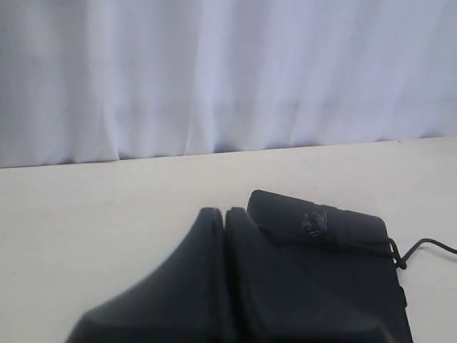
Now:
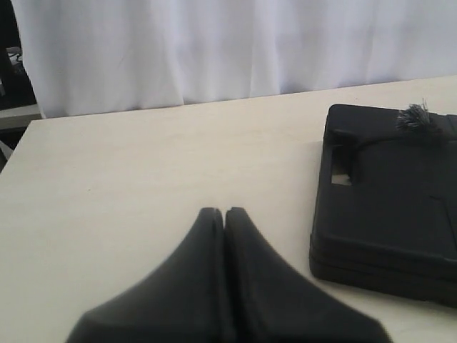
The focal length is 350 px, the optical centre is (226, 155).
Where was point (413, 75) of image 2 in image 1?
[329, 140]
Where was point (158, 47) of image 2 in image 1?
[96, 110]
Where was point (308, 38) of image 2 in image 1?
[241, 108]
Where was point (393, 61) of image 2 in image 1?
[313, 128]
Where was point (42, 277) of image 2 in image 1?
out of view
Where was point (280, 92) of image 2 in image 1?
[214, 150]
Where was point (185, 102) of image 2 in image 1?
[120, 157]
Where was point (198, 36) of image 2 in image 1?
[137, 102]
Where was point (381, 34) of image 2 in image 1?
[305, 108]
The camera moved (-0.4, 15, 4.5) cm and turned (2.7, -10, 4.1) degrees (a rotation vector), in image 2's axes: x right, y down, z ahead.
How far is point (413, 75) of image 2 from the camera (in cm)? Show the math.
Match in image 1: (329, 140)
Lens distortion: small
With the camera's turn undone = (329, 140) rotated by (-2.7, 10, -4.1) degrees = (399, 146)
Disparity in y = 146 - 75 = 71 px
Pixels from centre = 146 - 155 = -9 px
Depth = (focal length × move down - pixels from centre × move ahead) / disparity = (350 × 15 - (-9) × 4.5) / 71 = (5250 - (-40.5)) / 71 = 5290.5 / 71 = 74.5 cm
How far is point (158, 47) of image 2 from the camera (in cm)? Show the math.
Match in image 1: (96, 110)
Lens distortion: small
With the camera's turn undone = (96, 110) rotated by (-2.7, 10, -4.1) degrees = (160, 135)
Disparity in y = 135 - 47 = 88 px
Pixels from centre = 135 - 155 = -20 px
Depth = (focal length × move down - pixels from centre × move ahead) / disparity = (350 × 15 - (-20) × 4.5) / 88 = (5250 - (-90)) / 88 = 5340 / 88 = 60.7 cm
